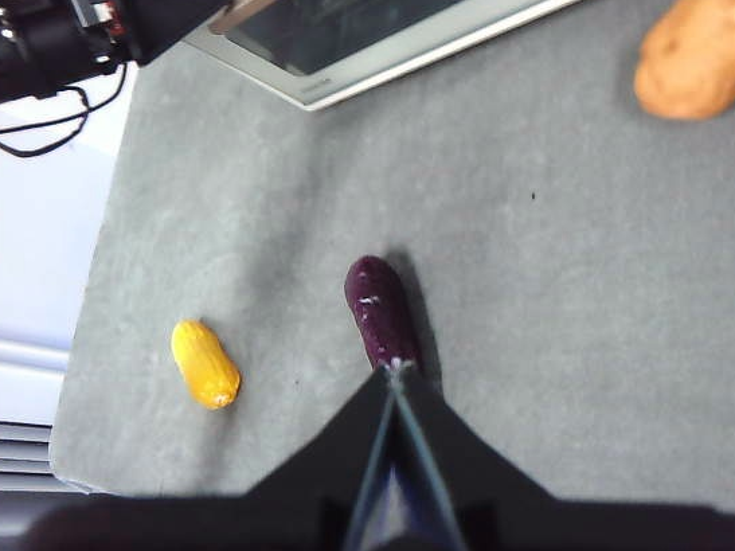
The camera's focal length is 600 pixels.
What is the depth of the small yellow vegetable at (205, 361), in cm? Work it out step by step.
Physical span ≈ 4.7 cm
Endpoints: (181, 374), (224, 352)
Apparent span = √((224 - 181)² + (374 - 352)²) = 48 px
Distance from the camera = focal length × physical span / apparent span = 600 × 4.7 / 48 = 58.8 cm
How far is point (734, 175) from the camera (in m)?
0.360
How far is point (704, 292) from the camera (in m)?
0.352
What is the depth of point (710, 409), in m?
0.335
